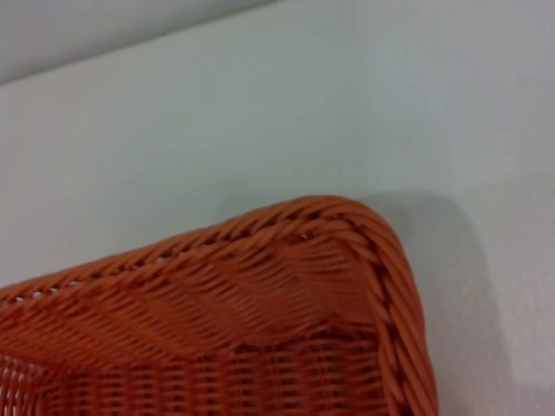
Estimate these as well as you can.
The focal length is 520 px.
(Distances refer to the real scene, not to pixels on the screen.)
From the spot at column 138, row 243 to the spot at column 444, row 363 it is 19.3 centimeters.
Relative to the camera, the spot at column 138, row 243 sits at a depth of 33.1 centimeters.
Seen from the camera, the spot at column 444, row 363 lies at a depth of 24.1 centimeters.
